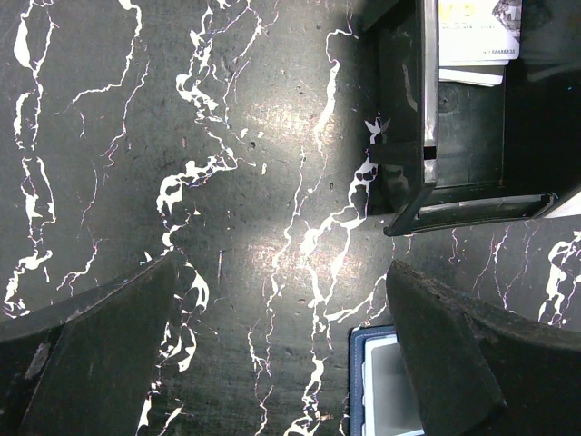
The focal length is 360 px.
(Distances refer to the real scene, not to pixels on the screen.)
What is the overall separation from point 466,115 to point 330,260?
0.15m

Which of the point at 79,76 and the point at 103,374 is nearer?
the point at 103,374

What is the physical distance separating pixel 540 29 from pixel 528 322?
0.24 m

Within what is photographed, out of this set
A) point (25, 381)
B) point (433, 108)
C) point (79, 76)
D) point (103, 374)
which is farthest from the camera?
point (79, 76)

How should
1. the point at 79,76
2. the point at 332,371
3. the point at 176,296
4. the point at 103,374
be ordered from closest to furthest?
the point at 103,374, the point at 79,76, the point at 176,296, the point at 332,371

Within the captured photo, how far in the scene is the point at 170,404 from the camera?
276 millimetres

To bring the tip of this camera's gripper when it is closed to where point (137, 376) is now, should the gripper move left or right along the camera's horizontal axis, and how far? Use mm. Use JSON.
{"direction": "left", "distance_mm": 45}

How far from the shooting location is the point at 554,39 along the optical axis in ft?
0.73

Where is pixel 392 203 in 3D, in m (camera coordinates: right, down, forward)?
(0.075, -0.012, 0.246)

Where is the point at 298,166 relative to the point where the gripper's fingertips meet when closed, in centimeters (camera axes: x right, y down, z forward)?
(1.2, -5.8, 10.7)

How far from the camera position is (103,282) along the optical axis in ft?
0.83

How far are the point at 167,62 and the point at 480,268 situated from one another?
285 mm

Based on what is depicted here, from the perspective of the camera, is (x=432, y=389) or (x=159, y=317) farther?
(x=159, y=317)

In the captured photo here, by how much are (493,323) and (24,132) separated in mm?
275

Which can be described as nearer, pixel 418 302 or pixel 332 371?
pixel 418 302

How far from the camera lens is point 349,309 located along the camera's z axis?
0.28 metres

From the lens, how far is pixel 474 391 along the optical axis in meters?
0.08

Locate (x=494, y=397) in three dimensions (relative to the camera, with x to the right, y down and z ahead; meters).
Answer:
(0.043, 0.036, 0.072)

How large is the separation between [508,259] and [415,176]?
16.1 centimetres

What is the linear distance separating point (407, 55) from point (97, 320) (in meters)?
0.21

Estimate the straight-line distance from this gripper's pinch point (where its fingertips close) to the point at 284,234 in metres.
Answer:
0.12

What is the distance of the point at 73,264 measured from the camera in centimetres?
24.8

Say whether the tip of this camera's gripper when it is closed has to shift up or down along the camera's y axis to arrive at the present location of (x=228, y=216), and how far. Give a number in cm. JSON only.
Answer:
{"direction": "up", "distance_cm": 2.2}

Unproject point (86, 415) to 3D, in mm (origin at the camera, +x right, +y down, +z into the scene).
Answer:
(-47, 46, 84)

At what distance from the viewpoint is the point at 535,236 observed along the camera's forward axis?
0.961ft

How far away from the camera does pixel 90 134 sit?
0.23 m

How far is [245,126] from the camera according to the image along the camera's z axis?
247 millimetres
